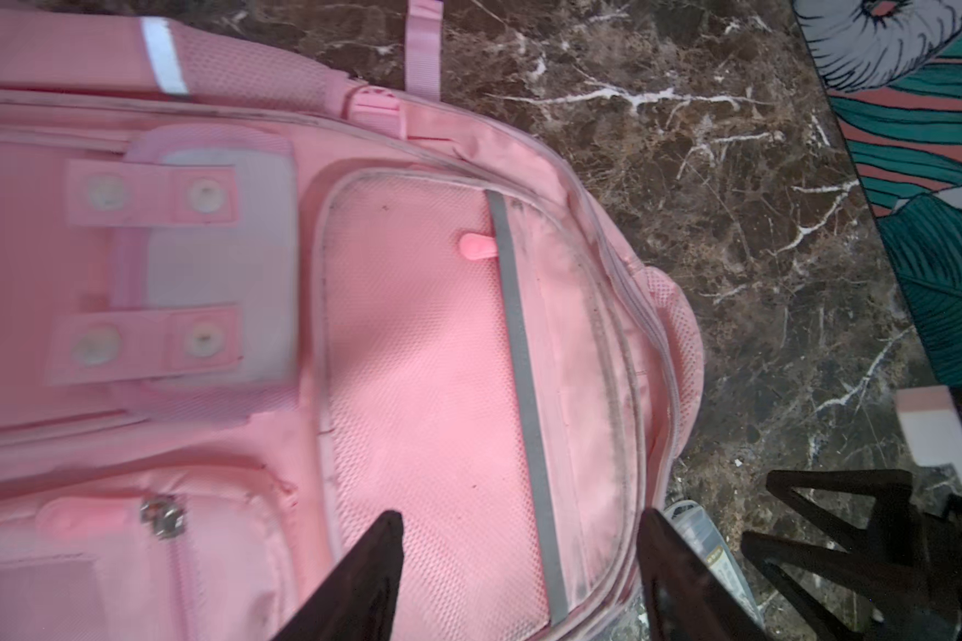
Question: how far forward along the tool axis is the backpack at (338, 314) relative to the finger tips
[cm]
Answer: 9.9cm

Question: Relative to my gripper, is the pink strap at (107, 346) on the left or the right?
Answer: Left

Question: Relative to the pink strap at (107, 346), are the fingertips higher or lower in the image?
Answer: Lower

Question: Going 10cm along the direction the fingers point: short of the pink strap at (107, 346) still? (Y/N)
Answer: N

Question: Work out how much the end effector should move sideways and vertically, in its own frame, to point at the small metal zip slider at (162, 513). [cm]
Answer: 13.6cm left, 4.0cm down

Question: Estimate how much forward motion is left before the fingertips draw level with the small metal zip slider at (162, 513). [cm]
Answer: 3.6cm

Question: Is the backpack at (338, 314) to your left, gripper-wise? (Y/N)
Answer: Y

